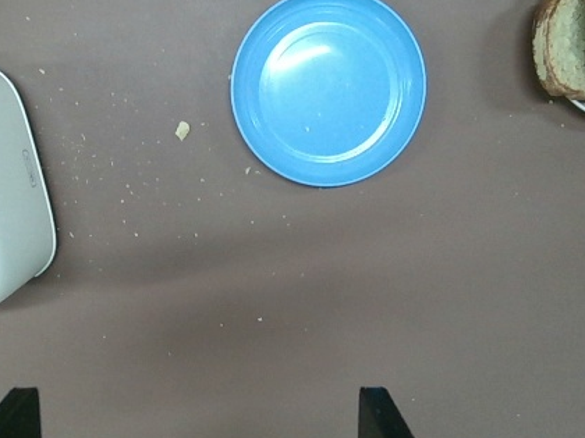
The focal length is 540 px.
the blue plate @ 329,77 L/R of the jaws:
right
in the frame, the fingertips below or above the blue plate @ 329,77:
below
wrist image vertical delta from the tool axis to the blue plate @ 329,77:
up: 0.148 metres
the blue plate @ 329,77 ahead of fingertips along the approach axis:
0.406 metres
